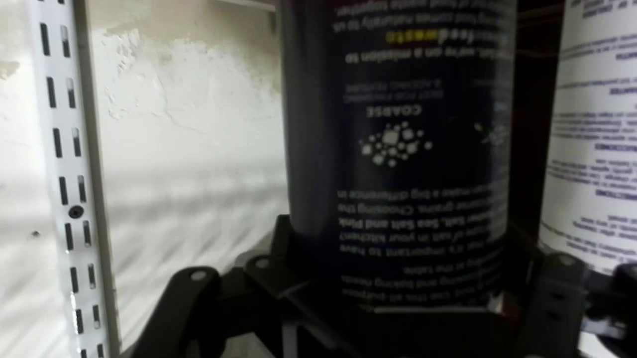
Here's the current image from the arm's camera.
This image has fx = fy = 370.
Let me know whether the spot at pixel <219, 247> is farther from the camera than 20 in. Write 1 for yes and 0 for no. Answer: 0
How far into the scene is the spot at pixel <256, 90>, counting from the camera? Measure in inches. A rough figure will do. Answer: The camera sees the spot at pixel <256, 90> at a depth of 13 in.
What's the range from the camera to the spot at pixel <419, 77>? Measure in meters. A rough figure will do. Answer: The depth of the spot at pixel <419, 77> is 0.10 m.
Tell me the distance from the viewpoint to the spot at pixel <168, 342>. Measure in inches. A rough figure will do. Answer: The distance from the camera to the spot at pixel <168, 342> is 3 in.
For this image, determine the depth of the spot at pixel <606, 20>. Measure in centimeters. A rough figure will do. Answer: The spot at pixel <606, 20> lies at roughly 14 cm from the camera.
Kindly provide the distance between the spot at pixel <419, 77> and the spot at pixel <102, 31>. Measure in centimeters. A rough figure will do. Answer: The direct distance between the spot at pixel <419, 77> and the spot at pixel <102, 31> works out to 26 cm.
